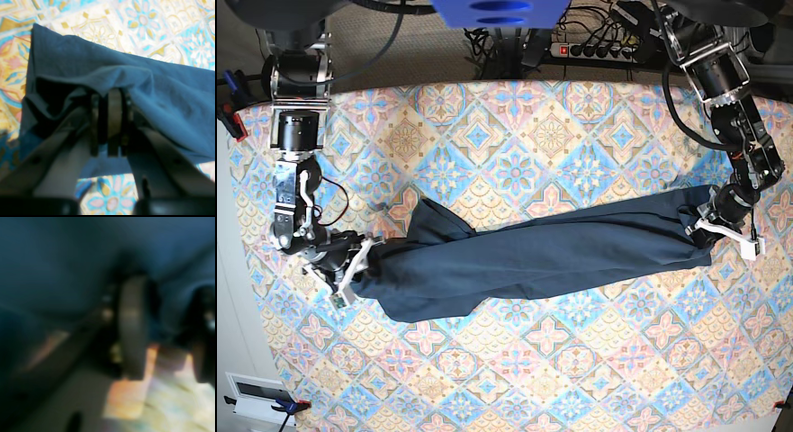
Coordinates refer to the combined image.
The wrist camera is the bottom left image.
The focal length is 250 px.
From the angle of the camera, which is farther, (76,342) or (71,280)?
(71,280)

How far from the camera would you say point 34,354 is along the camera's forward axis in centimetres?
18.2

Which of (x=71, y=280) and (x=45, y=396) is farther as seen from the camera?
(x=71, y=280)

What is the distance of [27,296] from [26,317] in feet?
0.046

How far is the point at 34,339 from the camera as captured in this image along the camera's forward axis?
0.597ft

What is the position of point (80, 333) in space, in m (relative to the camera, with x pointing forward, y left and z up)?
(0.088, 0.008, -0.003)

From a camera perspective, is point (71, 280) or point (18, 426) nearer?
point (18, 426)

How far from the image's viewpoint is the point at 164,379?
176 millimetres

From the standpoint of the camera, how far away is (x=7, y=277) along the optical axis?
7.10 inches

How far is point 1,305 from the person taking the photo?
0.600 feet

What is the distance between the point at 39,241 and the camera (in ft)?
0.568

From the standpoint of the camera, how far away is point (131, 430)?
0.182 metres

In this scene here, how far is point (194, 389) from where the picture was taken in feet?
0.559

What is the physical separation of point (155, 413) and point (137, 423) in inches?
0.56

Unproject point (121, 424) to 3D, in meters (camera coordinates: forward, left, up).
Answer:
(0.184, -0.011, -0.071)

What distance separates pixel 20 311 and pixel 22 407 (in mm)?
129

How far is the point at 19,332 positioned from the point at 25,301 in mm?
22
